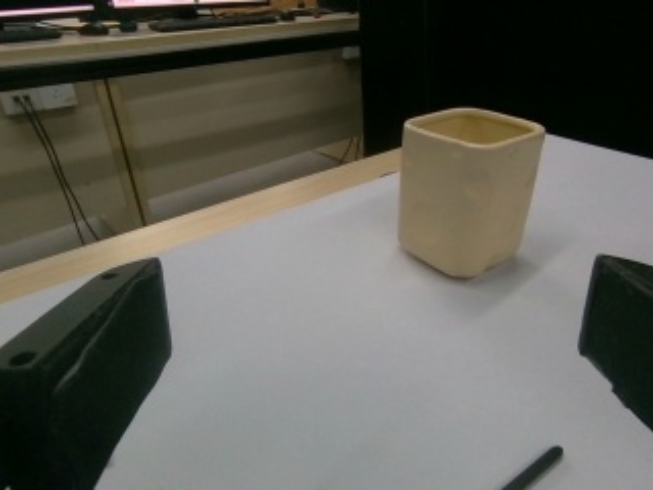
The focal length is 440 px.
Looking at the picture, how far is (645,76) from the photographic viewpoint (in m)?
0.853

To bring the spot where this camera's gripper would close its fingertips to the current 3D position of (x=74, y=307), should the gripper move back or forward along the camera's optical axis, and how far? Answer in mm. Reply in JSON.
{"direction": "back", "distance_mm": 43}

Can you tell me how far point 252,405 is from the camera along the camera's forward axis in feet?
0.810

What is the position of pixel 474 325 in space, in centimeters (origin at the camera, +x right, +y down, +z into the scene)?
(10.0, 5.4, 29.7)

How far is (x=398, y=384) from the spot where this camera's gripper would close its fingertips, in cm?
16.3

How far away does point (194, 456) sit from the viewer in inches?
8.69

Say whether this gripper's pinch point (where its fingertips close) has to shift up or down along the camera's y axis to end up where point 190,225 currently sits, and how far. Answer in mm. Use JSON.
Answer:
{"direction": "up", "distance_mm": 28}

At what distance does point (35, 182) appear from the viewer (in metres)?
1.236

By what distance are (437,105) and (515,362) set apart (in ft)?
4.189

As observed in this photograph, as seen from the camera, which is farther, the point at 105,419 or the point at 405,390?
the point at 405,390

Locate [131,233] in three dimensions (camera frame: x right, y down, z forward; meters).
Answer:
(-0.202, -0.012, 0.461)

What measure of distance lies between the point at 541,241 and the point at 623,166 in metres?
0.239

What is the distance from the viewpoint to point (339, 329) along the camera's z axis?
11.67 inches

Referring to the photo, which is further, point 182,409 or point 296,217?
point 296,217

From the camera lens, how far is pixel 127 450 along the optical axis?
225 millimetres

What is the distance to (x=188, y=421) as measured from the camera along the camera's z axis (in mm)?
239

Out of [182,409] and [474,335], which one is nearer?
[182,409]

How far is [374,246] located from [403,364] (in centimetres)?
13.7

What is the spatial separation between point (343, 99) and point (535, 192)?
1.441 meters

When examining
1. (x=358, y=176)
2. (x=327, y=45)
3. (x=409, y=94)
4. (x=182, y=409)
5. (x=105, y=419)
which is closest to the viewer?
(x=105, y=419)

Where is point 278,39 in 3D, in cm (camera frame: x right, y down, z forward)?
(-12.5, -53.7, 115.8)

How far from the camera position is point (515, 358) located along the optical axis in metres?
0.271

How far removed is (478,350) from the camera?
0.277 metres

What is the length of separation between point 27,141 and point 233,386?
4.077 feet

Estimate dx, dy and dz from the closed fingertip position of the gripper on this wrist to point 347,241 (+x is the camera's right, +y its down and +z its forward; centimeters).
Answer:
(0.8, -1.0, 28.0)

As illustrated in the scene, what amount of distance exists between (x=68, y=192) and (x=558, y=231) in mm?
1325

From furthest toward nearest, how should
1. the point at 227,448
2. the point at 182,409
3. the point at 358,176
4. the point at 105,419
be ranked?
the point at 358,176 > the point at 182,409 > the point at 227,448 > the point at 105,419
